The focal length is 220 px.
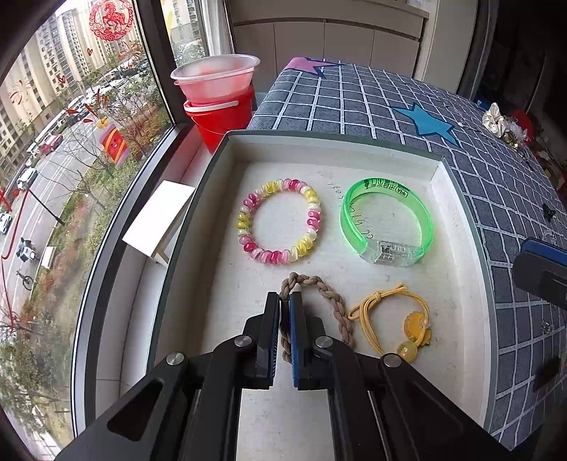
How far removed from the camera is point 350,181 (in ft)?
0.600

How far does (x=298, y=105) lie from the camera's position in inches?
10.27

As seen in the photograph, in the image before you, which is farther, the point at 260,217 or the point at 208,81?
the point at 208,81

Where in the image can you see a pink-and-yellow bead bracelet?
[280, 222]

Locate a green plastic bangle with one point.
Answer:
(386, 222)

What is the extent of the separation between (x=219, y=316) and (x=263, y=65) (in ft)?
4.821

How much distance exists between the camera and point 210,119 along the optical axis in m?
0.799

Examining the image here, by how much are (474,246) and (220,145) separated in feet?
0.718

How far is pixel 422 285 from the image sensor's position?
0.135 m

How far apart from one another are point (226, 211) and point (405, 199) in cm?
15.1

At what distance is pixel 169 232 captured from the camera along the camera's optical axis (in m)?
0.634

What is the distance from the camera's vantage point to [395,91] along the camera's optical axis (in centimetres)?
31.2

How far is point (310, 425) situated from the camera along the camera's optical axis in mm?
96

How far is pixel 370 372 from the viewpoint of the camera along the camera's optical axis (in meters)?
0.064

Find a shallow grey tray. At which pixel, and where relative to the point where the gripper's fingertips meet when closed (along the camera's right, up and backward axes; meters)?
(227, 167), offset (-0.051, 0.101, -0.048)

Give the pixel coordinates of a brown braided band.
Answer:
[319,305]

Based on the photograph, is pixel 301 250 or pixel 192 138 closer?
pixel 301 250

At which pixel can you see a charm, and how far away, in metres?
(393, 323), 0.123 metres

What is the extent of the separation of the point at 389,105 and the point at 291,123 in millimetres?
184

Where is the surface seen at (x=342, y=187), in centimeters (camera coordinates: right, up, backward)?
(4.8, 4.8, -17.9)

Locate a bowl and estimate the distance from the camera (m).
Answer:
(215,83), 0.655 m

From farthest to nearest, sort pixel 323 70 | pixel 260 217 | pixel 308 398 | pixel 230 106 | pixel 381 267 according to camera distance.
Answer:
pixel 230 106
pixel 323 70
pixel 260 217
pixel 381 267
pixel 308 398

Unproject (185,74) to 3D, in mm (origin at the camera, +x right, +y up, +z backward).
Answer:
(-470, 782, -712)
